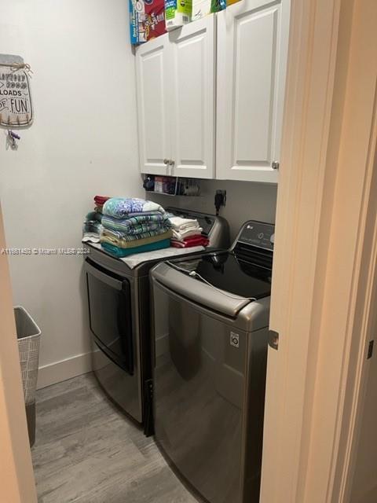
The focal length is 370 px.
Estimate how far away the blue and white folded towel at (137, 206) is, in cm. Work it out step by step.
Endpoints: (102, 208), (164, 209)
Actual size ~ 32.7 cm
Apparent size = sqrt((164 - 102)**2 + (209 - 208)**2) = 62 px
Depth = focal length * actual size / apparent size = 370 * 32.7 / 62 = 195.1 cm
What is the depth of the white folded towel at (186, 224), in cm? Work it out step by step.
Endpoints: (170, 223), (198, 223)
Actual size ~ 16.4 cm
Apparent size = 198 - 170 = 28 px
Depth = focal length * actual size / apparent size = 370 * 16.4 / 28 = 216.7 cm
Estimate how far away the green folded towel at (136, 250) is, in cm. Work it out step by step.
Endpoints: (103, 249), (170, 246)
Actual size ~ 35.7 cm
Apparent size = sqrt((170 - 103)**2 + (249 - 246)**2) = 67 px
Depth = focal length * actual size / apparent size = 370 * 35.7 / 67 = 197.1 cm
